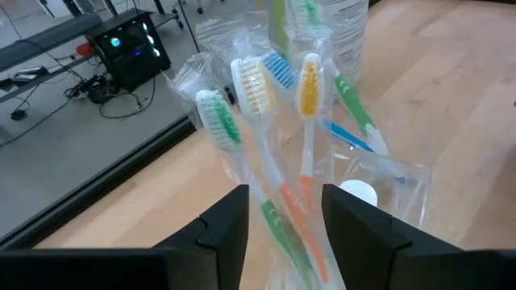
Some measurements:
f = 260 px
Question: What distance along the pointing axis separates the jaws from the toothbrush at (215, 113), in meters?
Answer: Approx. 0.015 m.

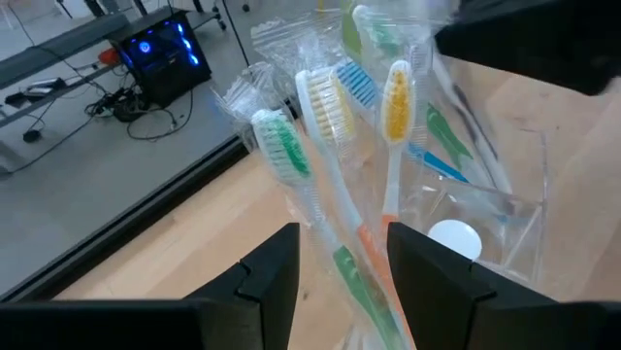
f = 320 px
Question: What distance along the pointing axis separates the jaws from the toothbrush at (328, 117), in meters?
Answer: Approx. 0.027 m.

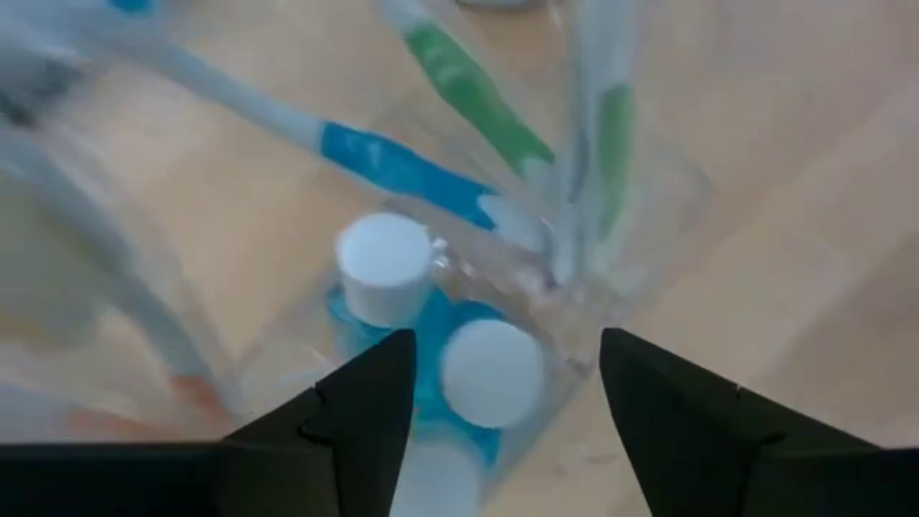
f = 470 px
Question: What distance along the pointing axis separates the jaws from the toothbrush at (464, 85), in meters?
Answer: Approx. 0.120 m.

